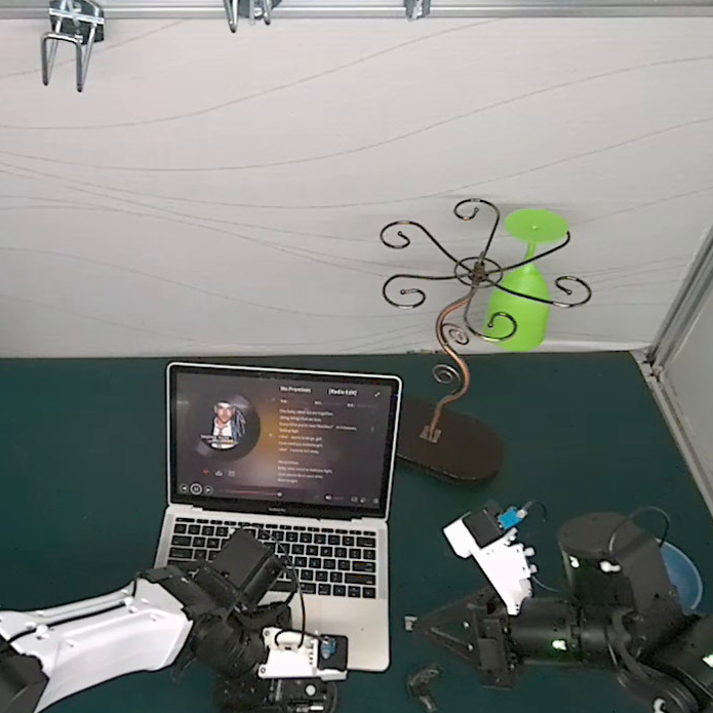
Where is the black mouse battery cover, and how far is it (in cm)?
(420, 680), 89.5 cm
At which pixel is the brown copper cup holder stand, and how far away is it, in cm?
(470, 285), 88.4 cm
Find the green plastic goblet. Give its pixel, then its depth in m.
(522, 298), 0.858 m
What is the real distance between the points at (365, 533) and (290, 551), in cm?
10.5
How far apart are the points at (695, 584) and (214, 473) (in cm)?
62.8
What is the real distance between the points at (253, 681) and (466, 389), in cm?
48.3
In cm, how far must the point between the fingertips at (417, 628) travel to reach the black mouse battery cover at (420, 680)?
21.5
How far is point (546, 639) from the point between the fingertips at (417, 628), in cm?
13.1
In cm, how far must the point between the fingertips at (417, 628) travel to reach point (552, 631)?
13.7
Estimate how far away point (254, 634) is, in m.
0.784
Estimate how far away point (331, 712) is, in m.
0.852
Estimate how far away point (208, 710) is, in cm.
79.1
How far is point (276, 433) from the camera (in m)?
0.999
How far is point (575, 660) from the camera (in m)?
0.616
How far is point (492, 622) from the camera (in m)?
0.619
